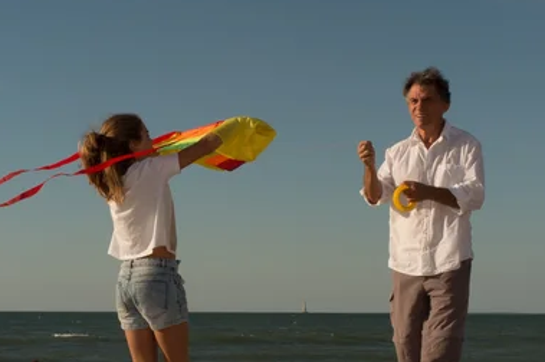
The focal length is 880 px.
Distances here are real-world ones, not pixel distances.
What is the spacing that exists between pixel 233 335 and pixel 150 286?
44659mm

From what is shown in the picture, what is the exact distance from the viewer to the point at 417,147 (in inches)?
196

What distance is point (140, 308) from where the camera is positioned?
4.17 metres

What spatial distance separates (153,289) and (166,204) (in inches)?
16.1

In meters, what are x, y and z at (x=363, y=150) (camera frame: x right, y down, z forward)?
(0.50, -0.17, 4.83)

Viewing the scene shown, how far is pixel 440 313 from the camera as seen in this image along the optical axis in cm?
466

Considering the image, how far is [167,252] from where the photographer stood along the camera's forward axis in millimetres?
4210

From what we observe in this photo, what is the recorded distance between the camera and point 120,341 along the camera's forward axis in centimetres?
4595

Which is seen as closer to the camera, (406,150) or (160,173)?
(160,173)

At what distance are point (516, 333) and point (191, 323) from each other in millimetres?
30455

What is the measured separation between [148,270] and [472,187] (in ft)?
5.77

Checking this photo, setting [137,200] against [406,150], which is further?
[406,150]

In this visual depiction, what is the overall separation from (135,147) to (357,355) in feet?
104

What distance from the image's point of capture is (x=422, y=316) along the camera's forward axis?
4862mm

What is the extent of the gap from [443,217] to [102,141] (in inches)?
72.4

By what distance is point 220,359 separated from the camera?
108 feet

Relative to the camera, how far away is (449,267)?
4630 millimetres

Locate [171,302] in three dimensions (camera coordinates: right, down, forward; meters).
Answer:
(-0.48, 0.58, 4.16)

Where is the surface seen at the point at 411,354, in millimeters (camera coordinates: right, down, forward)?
(766, 952, 4823)

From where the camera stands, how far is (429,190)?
4.59 meters
